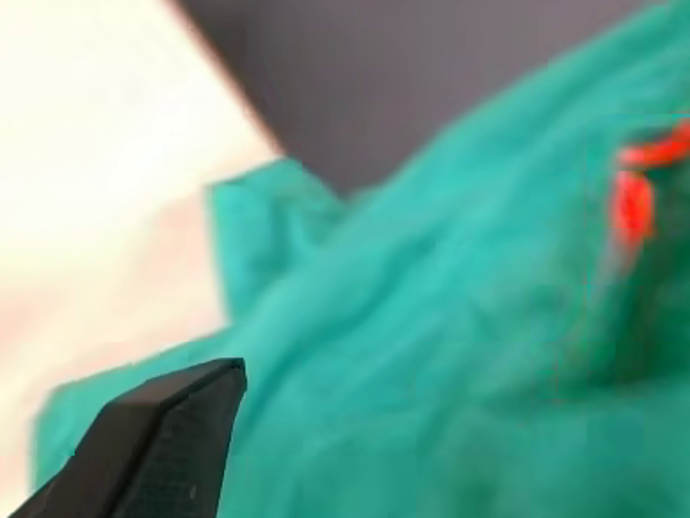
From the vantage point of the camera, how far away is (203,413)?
91 mm

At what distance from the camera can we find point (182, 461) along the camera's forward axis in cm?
8.2

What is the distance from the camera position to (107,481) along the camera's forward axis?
0.07 m

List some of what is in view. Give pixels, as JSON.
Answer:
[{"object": "shorts", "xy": [523, 472]}]

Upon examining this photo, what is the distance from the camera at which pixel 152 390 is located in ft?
0.29

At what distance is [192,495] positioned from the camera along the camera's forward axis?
85mm

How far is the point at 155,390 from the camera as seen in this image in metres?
0.09

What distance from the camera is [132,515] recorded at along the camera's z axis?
0.07 metres
